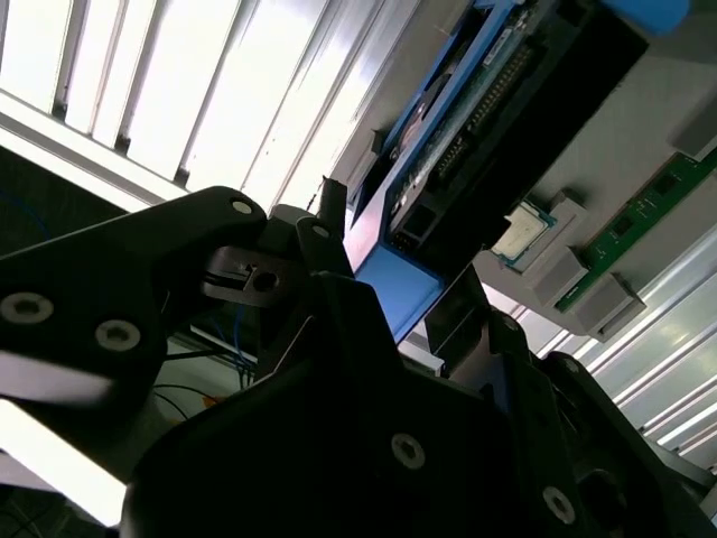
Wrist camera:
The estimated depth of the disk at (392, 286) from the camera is twelve centimetres.
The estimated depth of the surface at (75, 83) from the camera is twenty-five centimetres.
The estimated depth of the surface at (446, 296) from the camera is thirteen centimetres.
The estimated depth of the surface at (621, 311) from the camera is twenty-seven centimetres.
